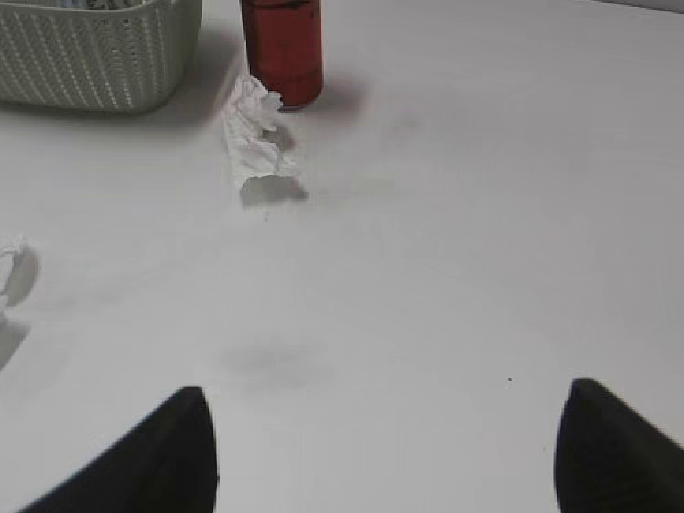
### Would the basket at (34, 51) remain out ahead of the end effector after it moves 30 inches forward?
no

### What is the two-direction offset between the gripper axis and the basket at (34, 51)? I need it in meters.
left by 0.219 meters and up by 0.039 meters

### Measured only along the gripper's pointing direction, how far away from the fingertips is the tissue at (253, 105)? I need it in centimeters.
about 38.0 centimeters

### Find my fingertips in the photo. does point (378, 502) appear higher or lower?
lower

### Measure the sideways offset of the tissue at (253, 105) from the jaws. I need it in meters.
left by 0.088 meters

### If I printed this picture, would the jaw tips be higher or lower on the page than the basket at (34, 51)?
lower

